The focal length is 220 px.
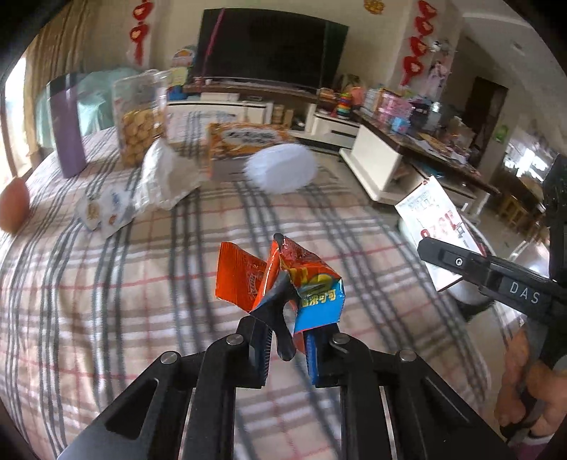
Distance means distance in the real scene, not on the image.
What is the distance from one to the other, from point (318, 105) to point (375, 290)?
1776 millimetres

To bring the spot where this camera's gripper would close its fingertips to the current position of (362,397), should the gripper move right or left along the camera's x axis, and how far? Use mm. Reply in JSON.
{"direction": "right", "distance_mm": 22}

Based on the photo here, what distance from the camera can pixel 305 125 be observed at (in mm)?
1672

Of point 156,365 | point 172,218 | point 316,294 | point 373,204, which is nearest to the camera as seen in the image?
point 156,365

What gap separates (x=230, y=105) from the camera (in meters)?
1.423

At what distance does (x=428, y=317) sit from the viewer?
17.7 cm

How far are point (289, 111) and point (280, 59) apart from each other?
0.481 meters

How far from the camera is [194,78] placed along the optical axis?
133.8 centimetres

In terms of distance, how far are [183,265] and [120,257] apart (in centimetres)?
6.9

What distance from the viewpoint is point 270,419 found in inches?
4.25

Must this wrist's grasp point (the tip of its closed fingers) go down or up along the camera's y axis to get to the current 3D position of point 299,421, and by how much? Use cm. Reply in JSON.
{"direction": "down", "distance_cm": 8.3}

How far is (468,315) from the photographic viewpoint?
0.195 meters

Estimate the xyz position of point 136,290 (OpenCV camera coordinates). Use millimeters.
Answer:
(-124, 39, 146)

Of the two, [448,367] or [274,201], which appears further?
[274,201]

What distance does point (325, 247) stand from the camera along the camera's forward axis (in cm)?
21.5

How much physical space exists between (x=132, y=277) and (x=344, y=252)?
20.3cm

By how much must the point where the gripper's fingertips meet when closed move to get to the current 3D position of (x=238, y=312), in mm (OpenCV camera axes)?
(-37, 17, 26)

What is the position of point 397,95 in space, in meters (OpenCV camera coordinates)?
(0.708, -0.953, 1.038)

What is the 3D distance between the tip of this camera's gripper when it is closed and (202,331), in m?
0.069

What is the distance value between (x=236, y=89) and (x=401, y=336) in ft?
5.988

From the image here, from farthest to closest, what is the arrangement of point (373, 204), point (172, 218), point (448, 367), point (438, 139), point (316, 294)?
point (438, 139) > point (373, 204) > point (172, 218) > point (448, 367) > point (316, 294)

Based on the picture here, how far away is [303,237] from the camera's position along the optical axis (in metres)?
0.219

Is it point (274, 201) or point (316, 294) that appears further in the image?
point (274, 201)

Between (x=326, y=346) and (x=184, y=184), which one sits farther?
(x=184, y=184)

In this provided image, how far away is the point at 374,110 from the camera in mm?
1162

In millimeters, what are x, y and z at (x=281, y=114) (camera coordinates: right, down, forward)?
(-42, -1056, 1568)

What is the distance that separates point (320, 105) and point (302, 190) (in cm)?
164.8
